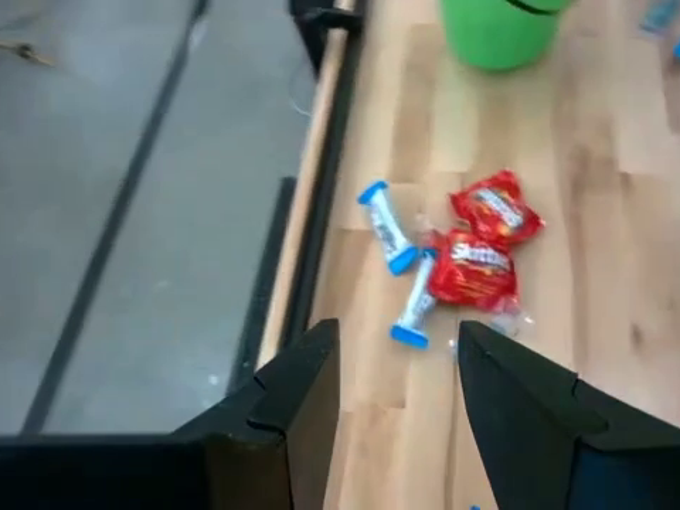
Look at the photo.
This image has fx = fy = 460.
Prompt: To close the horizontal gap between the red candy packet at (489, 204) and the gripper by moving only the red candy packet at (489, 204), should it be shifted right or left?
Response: Left.

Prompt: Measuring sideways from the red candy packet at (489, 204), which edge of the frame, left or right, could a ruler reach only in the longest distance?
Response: Left.

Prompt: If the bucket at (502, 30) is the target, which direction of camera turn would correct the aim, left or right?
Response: Right.

